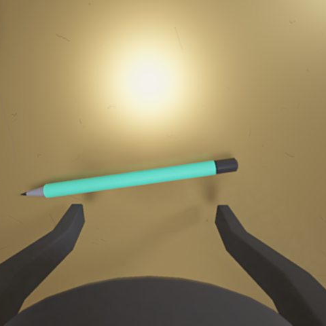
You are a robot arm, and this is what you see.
Relative to the camera, point (120, 157) sits at a depth of 11.8 cm.
Looking through the camera, the pen at (136, 178) is about 11.5 cm away.
In terms of distance to the camera, between point (191, 261) and point (184, 30) the larger belongs to point (191, 261).
From where the picture was taken, point (205, 78) is about 10.4 cm away.
In this image, the depth of point (244, 134) is roughly 11.6 cm.
From the viewpoint of this photo, point (149, 118) is 11.0 cm away.
